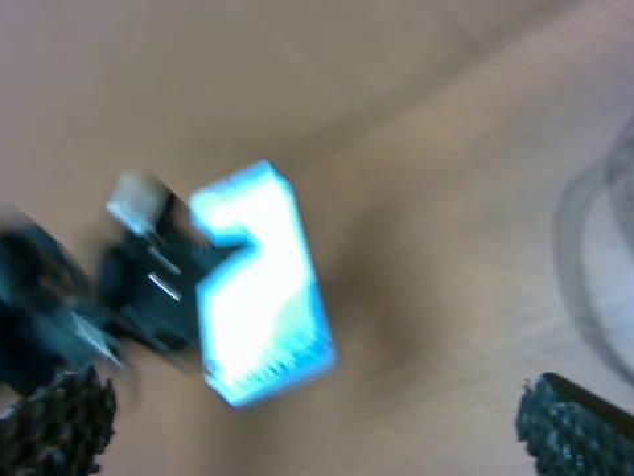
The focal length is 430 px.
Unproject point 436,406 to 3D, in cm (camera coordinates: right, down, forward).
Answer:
(10.0, 14.0, 35.4)

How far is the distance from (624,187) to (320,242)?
11.53 inches

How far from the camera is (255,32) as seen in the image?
397mm

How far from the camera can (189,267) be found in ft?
0.955

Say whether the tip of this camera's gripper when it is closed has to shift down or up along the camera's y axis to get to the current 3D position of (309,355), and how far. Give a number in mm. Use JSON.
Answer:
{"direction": "down", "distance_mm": 30}

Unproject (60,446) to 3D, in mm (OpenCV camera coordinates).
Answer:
(-46, 37, 77)

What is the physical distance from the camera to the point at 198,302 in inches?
11.12

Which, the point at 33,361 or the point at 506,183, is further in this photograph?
the point at 506,183

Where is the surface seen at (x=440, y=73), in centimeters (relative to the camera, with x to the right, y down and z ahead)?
(12.9, -17.1, 44.1)

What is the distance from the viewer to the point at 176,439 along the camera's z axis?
0.577 m

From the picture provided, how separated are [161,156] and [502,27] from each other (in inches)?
16.54

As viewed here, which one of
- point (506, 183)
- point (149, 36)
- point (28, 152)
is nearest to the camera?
point (506, 183)

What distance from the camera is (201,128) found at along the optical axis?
0.515 m

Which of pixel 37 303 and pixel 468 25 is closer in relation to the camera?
pixel 37 303

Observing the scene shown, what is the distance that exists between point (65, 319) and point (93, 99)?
275 mm

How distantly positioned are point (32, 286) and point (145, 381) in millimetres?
417

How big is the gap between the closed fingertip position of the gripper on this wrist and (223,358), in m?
0.173

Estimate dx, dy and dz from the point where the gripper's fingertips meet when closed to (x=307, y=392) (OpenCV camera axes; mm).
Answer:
(-12, 127, 355)

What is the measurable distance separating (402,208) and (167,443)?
1.489 ft

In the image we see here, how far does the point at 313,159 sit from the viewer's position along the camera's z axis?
0.539 m

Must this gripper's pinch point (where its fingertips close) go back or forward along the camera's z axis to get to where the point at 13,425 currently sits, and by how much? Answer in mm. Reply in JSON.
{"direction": "back", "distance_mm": 26}

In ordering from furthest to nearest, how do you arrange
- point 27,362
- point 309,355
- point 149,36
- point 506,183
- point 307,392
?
point 307,392
point 149,36
point 506,183
point 27,362
point 309,355

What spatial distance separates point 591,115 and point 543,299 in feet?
0.495

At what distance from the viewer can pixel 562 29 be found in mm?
364

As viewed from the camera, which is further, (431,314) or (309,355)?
(431,314)

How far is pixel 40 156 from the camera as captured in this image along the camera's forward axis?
542 millimetres

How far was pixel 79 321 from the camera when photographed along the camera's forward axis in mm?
276
